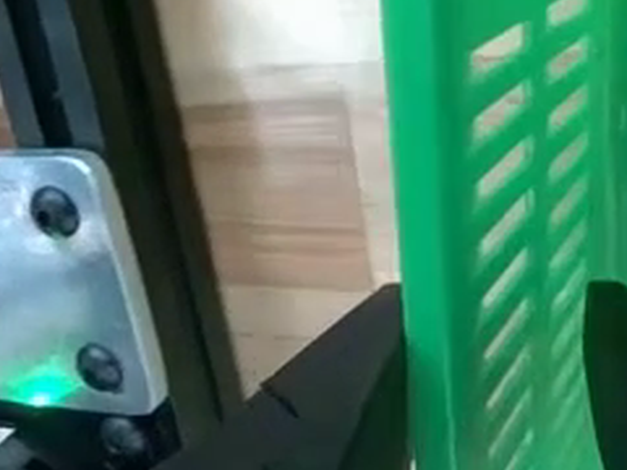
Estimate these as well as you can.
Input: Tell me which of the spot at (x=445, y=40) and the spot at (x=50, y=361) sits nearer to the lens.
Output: the spot at (x=445, y=40)
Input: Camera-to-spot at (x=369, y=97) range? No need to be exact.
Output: 0.14 m
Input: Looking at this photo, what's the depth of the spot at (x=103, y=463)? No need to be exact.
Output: 0.17 m
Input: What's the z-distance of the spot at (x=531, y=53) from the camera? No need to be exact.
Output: 0.10 m
